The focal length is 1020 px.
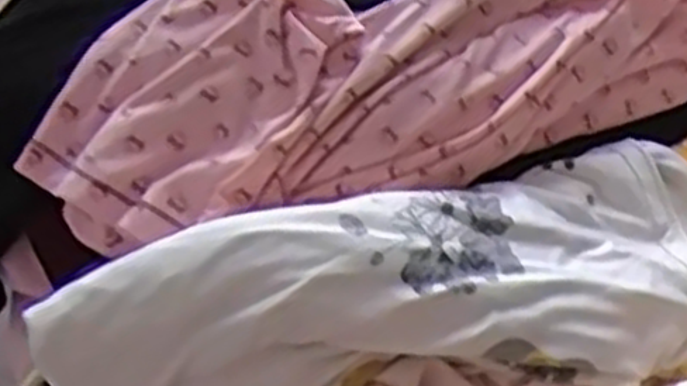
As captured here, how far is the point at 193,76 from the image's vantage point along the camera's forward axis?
0.66 m

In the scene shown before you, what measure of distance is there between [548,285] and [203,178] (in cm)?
21.7

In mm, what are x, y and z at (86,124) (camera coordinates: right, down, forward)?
(-166, -45, 690)

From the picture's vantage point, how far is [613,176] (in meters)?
0.68

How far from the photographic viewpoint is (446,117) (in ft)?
2.15

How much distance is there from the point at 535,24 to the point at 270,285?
27.1cm

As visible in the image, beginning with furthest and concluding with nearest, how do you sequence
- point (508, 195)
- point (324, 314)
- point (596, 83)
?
point (596, 83)
point (508, 195)
point (324, 314)

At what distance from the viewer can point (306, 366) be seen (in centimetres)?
58.0

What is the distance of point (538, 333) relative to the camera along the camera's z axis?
567mm

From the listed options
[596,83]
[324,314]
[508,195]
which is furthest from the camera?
[596,83]

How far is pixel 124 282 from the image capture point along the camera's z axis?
1.935 ft

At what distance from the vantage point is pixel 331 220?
1.942 ft

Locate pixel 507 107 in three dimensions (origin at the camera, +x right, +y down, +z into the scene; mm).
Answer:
(108, -56, 663)

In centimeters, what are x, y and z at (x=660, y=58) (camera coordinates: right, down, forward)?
(23.6, -10.0, 73.5)

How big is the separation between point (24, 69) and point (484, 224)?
0.37m

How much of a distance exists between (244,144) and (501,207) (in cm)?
16.5

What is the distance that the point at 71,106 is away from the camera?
0.69 m

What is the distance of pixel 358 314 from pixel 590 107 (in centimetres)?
25.4

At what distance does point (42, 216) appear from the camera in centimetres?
71.7

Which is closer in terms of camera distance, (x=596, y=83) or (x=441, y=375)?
(x=441, y=375)

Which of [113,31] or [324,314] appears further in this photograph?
[113,31]

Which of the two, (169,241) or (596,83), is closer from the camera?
(169,241)

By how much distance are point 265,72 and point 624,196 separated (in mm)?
251
